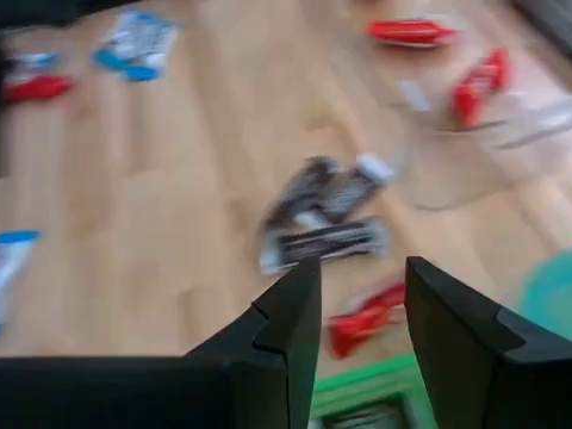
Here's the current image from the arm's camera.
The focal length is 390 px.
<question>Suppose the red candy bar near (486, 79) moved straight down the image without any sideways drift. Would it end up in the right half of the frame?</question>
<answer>Yes</answer>
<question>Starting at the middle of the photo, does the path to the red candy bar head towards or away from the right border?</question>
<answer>Towards</answer>
